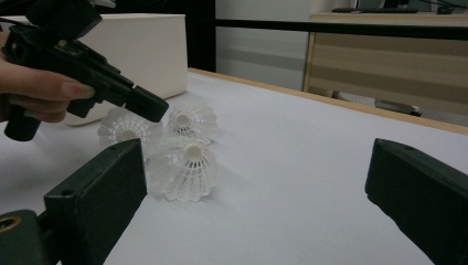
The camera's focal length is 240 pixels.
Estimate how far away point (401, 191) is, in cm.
7.9
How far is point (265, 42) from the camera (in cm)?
160.9
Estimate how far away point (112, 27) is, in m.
0.34
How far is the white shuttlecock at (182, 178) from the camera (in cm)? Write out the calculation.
True span ≈ 6.2 cm
Edge pixels: (182, 137), (182, 201)
Span in the image = 201 − 137 = 64 px
Distance from the camera = focal length × true span ÷ span in the image = 240 × 6.2 ÷ 64 = 23.2 cm
